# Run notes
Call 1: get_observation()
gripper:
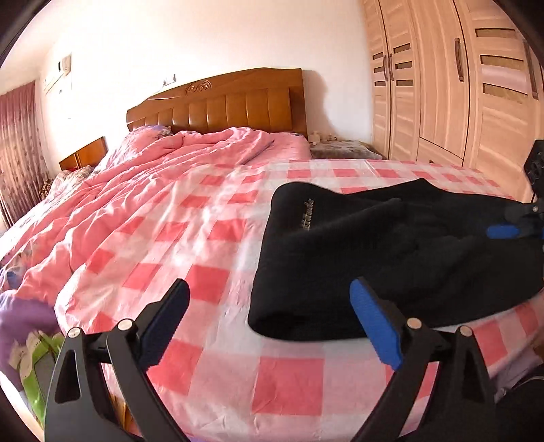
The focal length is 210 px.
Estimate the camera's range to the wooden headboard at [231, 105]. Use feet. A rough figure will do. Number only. 5
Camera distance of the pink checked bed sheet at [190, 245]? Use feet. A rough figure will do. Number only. 1
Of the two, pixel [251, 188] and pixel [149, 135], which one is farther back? pixel [149, 135]
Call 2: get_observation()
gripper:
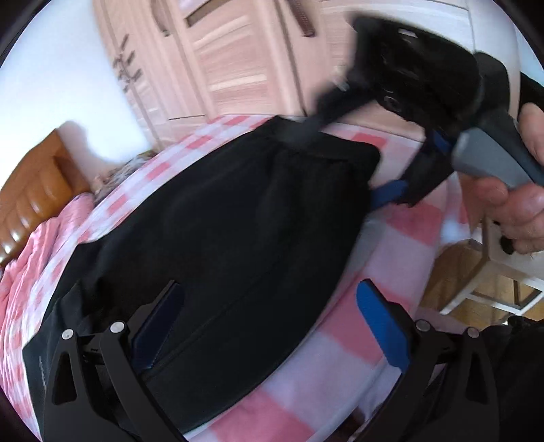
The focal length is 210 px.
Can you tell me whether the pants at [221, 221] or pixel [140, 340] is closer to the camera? pixel [140, 340]
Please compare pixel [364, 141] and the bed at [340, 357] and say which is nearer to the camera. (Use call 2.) bed at [340, 357]
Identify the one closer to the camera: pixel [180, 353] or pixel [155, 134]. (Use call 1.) pixel [180, 353]
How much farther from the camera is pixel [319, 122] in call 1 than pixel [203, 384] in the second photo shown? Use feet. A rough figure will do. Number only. 5
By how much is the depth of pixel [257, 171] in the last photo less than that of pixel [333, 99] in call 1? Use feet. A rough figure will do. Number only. 4
